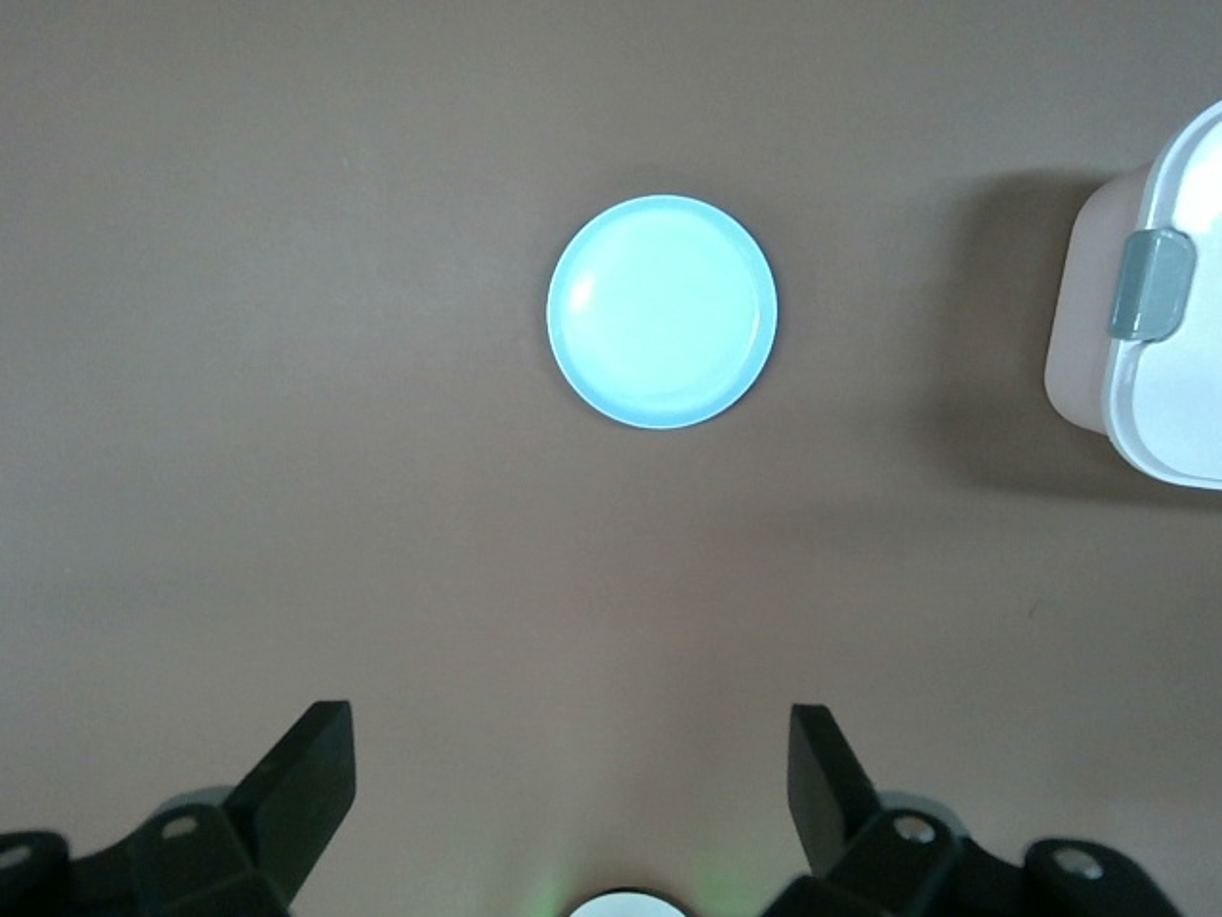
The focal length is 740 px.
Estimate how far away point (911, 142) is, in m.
0.581
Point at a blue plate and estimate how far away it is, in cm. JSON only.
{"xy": [663, 291], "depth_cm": 60.9}
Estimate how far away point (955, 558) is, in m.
0.639
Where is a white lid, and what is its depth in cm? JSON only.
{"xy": [1165, 371], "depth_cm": 45.3}
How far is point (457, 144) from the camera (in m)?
0.603
